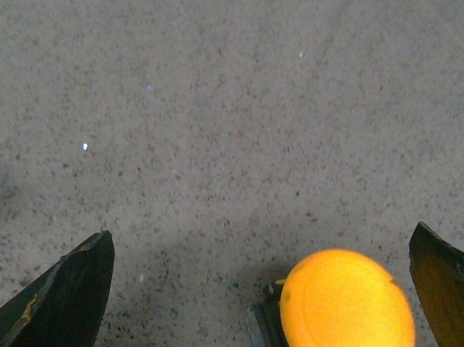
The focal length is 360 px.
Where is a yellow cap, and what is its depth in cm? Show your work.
Location: (348, 311)
Edge pixels: (279, 311), (411, 311)
Span in pixels = 411 - 279 = 132 px
True span: about 4.1 cm
Depth = focal length * true span / span in pixels = 360 * 4.1 / 132 = 11.2 cm
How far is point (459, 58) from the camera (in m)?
0.31
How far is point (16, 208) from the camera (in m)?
0.18
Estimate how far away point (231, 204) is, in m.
0.20
